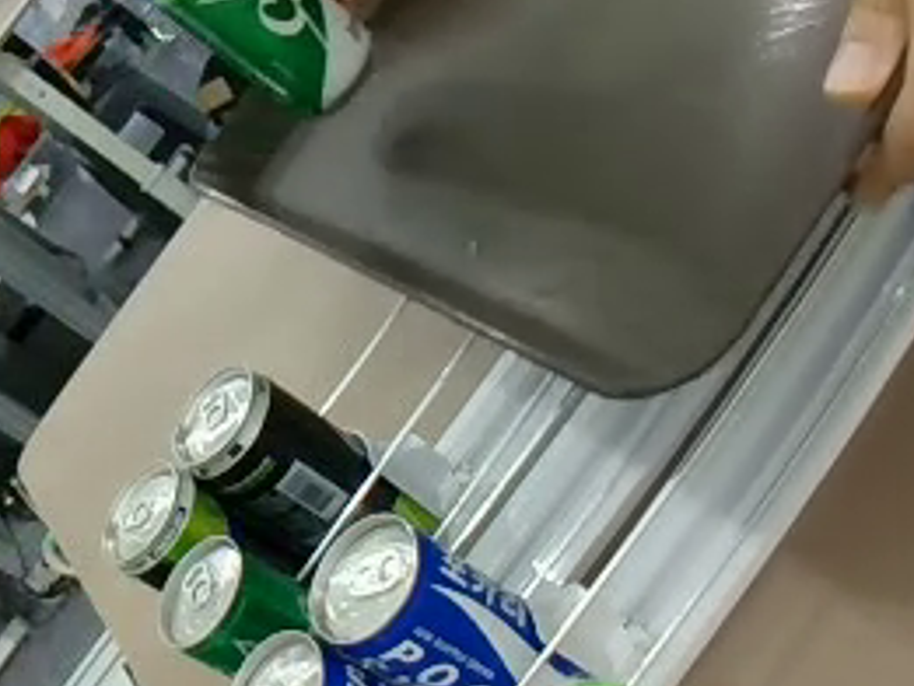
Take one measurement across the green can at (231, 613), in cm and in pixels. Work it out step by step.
Physical span ≈ 4.6 cm
Edge pixels: (203, 658), (263, 563)
Span in the image = √((263 - 203)² + (658 - 563)²) = 112 px
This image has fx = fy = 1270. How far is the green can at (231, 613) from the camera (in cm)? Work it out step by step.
Distance = focal length × physical span / span in the image = 1270 × 4.6 / 112 = 52.2 cm
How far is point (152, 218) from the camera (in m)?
3.41
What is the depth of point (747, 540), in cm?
49.8
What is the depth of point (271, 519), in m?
0.59
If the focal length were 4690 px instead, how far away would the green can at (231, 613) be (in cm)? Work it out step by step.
Distance = focal length × physical span / span in the image = 4690 × 4.6 / 112 = 192.6 cm
